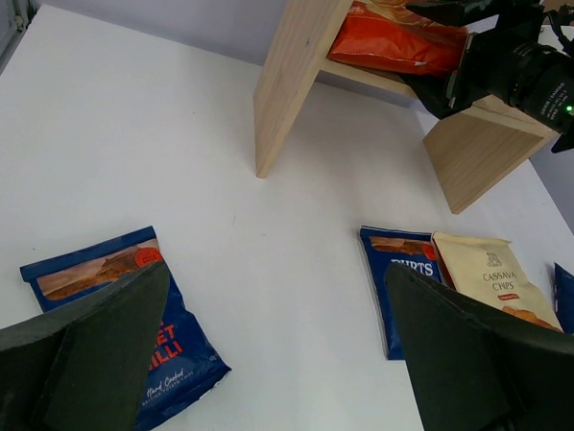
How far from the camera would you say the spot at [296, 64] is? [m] ~0.476 metres
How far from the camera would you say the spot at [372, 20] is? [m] ~0.416 metres
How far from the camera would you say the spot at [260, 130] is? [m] ~0.601 metres
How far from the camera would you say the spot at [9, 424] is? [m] ~0.062 metres
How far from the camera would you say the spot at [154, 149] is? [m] ~0.538 metres
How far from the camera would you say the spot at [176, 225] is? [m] ~0.480 metres
